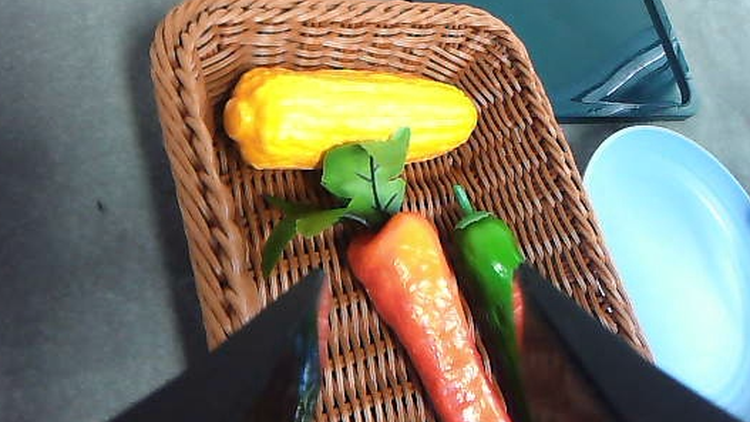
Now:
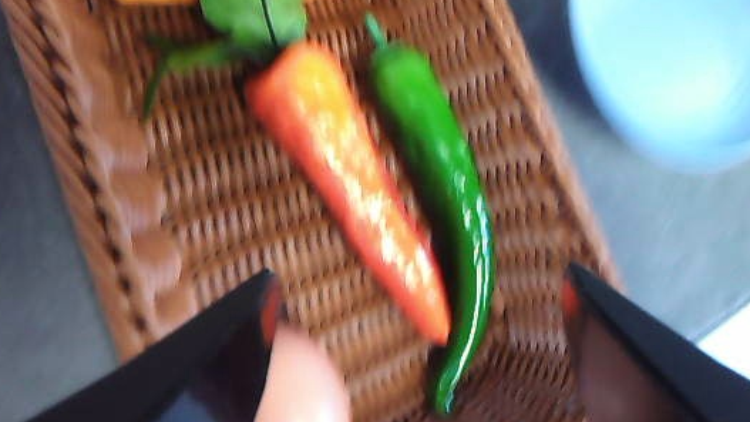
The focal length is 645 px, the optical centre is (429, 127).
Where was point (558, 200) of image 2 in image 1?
hidden
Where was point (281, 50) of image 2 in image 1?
[387, 218]
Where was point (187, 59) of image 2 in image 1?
[311, 223]
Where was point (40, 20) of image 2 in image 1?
[205, 189]
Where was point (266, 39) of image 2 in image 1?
[373, 205]
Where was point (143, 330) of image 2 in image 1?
out of view
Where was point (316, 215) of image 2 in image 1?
[403, 381]
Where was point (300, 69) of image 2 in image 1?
[404, 237]
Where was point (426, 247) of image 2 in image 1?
[506, 417]
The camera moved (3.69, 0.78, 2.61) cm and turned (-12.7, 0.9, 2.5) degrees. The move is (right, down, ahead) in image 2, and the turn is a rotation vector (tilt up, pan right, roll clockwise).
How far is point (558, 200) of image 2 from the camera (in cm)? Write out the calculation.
In image 1: hidden, so can't triangulate
Estimated depth ≈ 29.9 cm
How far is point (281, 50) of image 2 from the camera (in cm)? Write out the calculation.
In image 1: (387, 218)
Lens distortion: small
With the camera's turn undone = (387, 218) rotated by (12.7, -0.9, -2.5) degrees = (378, 76)
Parallax in x = 378 - 281 = 97 px
Pixels from centre = 378 - 429 = -51 px
Depth = (focal length * move right - pixels from centre * move ahead) / parallax = (645 * 3.69 - (-51) * 2.61) / 97 = (2380.05 - (-133.11)) / 97 = 2513.16 / 97 = 25.9 cm
